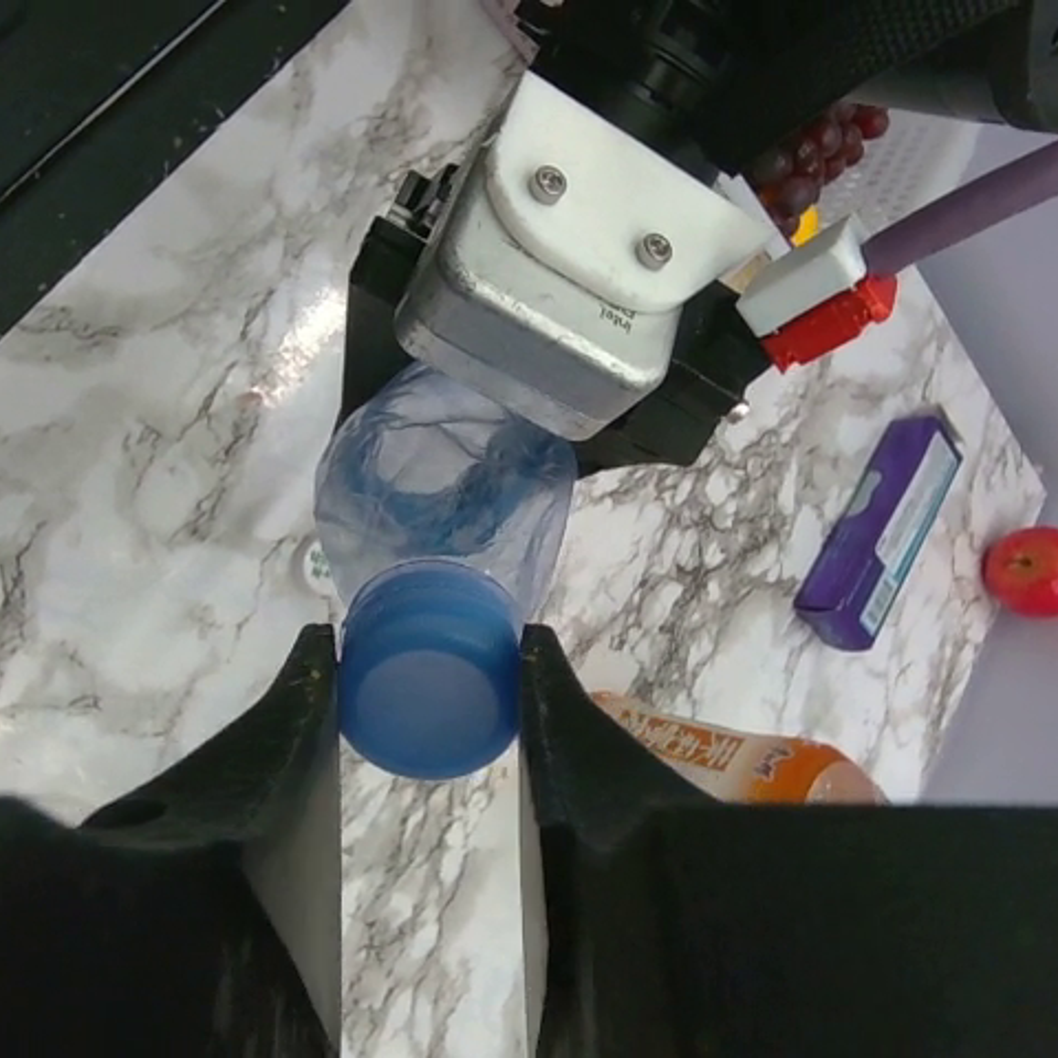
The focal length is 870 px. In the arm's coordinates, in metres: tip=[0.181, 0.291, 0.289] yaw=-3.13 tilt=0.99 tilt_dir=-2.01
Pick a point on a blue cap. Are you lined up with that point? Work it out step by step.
Blue cap: at (428, 673)
Where the gripper would land, going straight down: (440, 647)
Gap right in the picture ≈ -0.009 m
Gap up in the picture ≈ -0.002 m
Picture right, in the arm's axes = (cos(yaw), sin(yaw)) = (cos(-3.13), sin(-3.13)) = (-1.000, -0.012)
Picture up, in the arm's axes = (-sin(yaw), cos(yaw)) = (0.012, -1.000)
Move = gap right * picture right + gap up * picture up = -0.009 * (-1.000, -0.012) + (-0.002) * (0.012, -1.000) = (0.009, 0.002) m
Goal = tip + move = (0.181, 0.291) + (0.009, 0.002) = (0.190, 0.293) m
Distance to move = sqrt(0.009^2 + 0.002^2) = 0.009 m
Lined up (within 0.02 m)? 0.009 < 0.02, so yes
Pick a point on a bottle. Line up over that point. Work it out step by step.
Bottle: at (441, 501)
Where the gripper would land, going straight down: (440, 647)
Gap right in the picture ≈ 0.019 m
Gap up in the picture ≈ 0.026 m
Picture right, in the arm's axes = (cos(yaw), sin(yaw)) = (cos(-3.13), sin(-3.13)) = (-1.000, -0.012)
Picture up, in the arm's axes = (-sin(yaw), cos(yaw)) = (0.012, -1.000)
Move = gap right * picture right + gap up * picture up = 0.019 * (-1.000, -0.012) + 0.026 * (0.012, -1.000) = (-0.019, -0.026) m
Goal = tip + move = (0.181, 0.291) + (-0.019, -0.026) = (0.162, 0.265) m
Distance to move = sqrt((-0.019)^2 + (-0.026)^2) = 0.032 m
Lined up before the move (within 0.02 m)? 0.032 >= 0.02, so no
